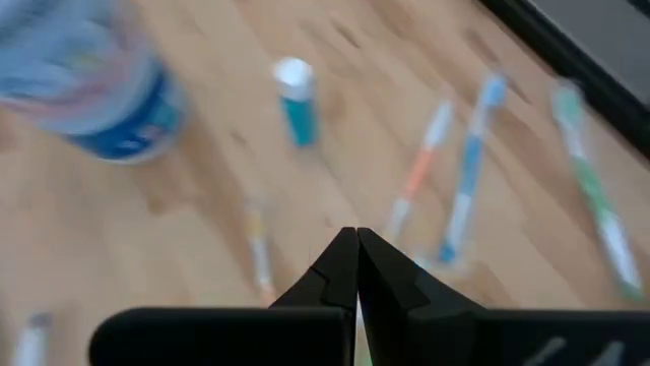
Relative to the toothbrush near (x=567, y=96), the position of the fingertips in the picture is lower.
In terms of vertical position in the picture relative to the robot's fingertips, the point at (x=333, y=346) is further down.
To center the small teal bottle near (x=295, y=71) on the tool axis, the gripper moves 32 mm left and 48 mm up.
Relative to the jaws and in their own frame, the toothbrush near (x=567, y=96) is 224 mm right, 24 mm up and 233 mm forward.
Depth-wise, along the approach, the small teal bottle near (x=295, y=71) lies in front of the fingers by 149 mm.
